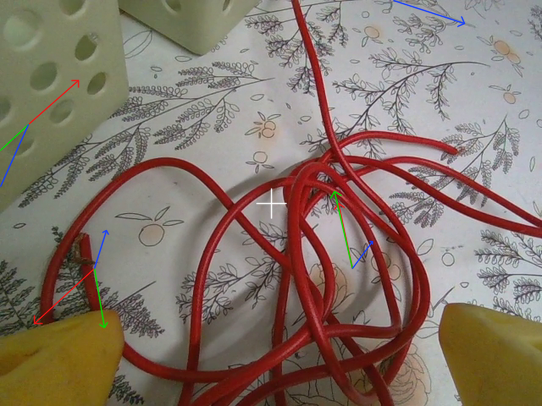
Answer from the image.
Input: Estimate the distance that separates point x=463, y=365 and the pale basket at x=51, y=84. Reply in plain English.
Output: Around 13.2 centimeters.
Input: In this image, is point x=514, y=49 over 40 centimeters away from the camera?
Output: No.
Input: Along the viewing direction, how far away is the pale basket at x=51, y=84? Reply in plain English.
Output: 8.9 centimeters or so.
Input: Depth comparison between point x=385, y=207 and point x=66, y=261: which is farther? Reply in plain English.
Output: Point x=385, y=207 is further.
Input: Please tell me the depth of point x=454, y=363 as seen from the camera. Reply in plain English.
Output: It's 8.7 centimeters away.
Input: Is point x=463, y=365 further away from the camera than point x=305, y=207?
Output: No.
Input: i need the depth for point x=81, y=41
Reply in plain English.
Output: Maybe 9.0 centimeters.
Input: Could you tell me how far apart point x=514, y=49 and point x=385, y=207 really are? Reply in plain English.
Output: Roughly 16.7 centimeters.
